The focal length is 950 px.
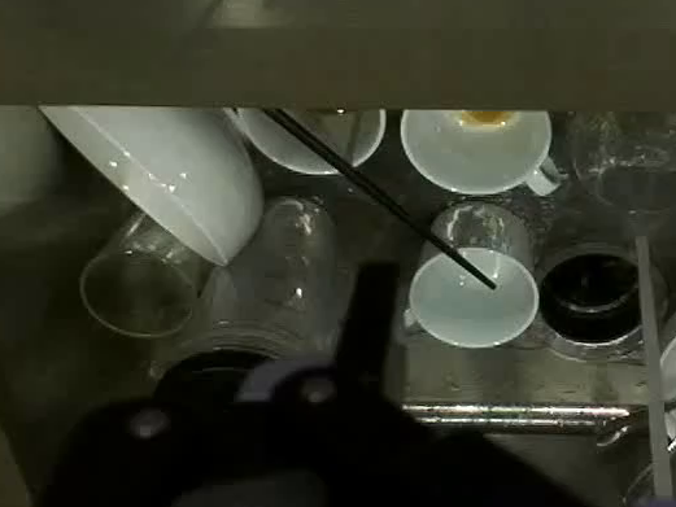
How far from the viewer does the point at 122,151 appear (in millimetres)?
579

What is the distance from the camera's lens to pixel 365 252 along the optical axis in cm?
66.7

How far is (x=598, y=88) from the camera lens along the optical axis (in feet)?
1.295

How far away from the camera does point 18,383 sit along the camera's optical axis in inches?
23.88

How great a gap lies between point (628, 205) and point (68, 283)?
1.215 feet

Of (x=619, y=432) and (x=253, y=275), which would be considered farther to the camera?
(x=619, y=432)

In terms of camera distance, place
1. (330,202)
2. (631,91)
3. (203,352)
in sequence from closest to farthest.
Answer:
(631,91) < (203,352) < (330,202)

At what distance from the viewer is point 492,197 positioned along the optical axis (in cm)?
63.1

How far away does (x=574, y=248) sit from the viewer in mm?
645

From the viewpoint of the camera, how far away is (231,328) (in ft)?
1.807

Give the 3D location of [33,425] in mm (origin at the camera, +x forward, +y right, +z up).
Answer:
(620, -181, -104)

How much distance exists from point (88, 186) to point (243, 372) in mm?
217

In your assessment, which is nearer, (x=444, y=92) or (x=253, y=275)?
(x=444, y=92)

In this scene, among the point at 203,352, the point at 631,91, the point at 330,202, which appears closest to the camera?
the point at 631,91

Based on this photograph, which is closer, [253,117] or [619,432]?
[253,117]

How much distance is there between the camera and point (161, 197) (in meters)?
0.597

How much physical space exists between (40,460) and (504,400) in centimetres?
32.8

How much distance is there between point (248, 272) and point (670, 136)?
27.9 centimetres

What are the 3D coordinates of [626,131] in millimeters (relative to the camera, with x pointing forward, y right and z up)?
(583, 182, 77)

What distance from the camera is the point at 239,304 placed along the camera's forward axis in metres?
0.577

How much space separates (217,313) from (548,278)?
0.769ft

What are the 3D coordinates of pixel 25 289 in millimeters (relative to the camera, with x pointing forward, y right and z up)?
(610, -184, -21)

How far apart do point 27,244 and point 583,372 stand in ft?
1.292
